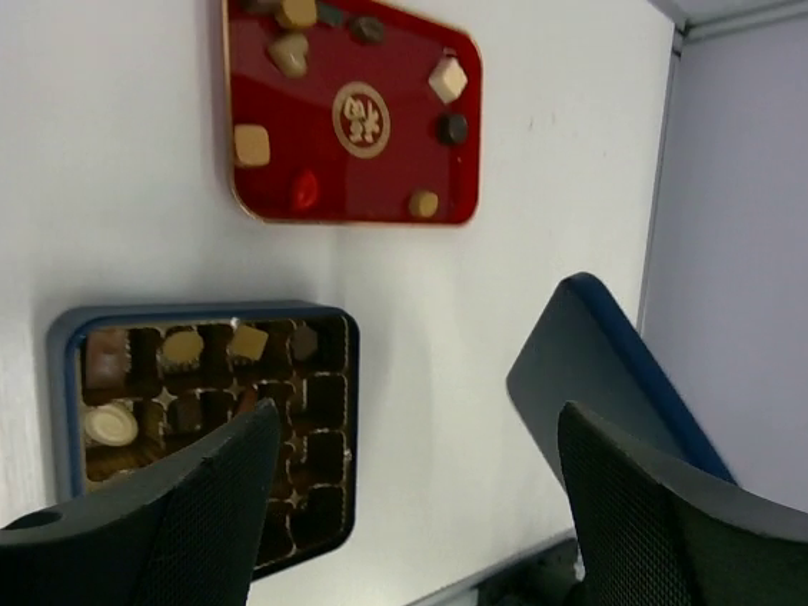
Suppose someone at the camera is told the cream cube at (449,79) is leftward of the tan round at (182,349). Were they told the truth?
=> no
Measuring how far the tan round is from the cream cube at (449,79), with the tape's end hooked on the cream cube at (449,79), which way does the tape run across the photo: left or right?
=> left
